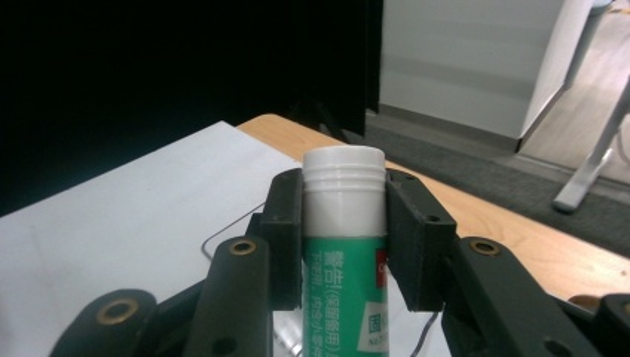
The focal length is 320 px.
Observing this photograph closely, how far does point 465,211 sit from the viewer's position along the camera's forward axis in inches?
14.27

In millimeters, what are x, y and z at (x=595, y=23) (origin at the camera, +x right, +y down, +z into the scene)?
(1475, -814, 1690)

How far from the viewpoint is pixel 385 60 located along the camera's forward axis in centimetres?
178.8

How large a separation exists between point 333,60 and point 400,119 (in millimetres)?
657

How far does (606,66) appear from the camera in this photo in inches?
88.11

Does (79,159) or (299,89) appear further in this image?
(299,89)

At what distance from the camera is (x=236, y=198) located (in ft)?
1.298

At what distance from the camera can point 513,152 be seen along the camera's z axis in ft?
4.968

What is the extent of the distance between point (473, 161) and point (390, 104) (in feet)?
2.056

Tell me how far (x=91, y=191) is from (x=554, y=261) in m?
0.547

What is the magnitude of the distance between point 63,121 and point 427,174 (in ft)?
4.233

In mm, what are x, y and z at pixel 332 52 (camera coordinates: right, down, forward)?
(74, -525, 1354)

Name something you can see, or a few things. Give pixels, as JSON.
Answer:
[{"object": "glue stick", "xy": [343, 246]}]

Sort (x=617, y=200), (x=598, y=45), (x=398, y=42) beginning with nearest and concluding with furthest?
(x=617, y=200) → (x=398, y=42) → (x=598, y=45)

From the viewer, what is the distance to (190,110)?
1007 millimetres

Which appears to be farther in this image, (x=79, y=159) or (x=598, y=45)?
(x=598, y=45)

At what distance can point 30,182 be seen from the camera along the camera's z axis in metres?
0.730

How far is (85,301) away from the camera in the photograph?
29.6 cm
